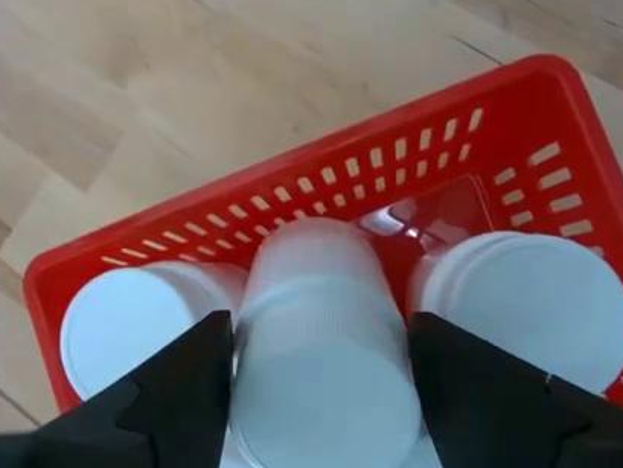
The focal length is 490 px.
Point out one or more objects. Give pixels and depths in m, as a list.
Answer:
- bottle (323,368): 0.085 m

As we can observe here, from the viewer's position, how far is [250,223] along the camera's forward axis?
0.483 ft

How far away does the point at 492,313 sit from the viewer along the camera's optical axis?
104mm

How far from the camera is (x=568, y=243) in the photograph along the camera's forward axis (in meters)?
0.103

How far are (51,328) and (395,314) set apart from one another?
0.091m

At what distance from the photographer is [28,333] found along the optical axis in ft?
0.629

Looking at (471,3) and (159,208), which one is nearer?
(159,208)

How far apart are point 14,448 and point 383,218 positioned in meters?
0.151

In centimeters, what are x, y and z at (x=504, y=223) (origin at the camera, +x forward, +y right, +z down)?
(16.7, 6.3, -0.3)

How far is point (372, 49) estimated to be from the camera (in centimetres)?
18.1

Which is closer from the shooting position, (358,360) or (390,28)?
(358,360)

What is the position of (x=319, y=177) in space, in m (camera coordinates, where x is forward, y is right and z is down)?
(0.136, 0.002, -0.015)

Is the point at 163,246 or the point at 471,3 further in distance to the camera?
the point at 471,3

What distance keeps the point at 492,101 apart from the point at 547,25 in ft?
0.232

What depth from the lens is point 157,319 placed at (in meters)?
0.109

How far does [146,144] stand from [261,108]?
0.047 m

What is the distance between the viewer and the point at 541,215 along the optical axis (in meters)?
0.146

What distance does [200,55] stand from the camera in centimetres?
19.0
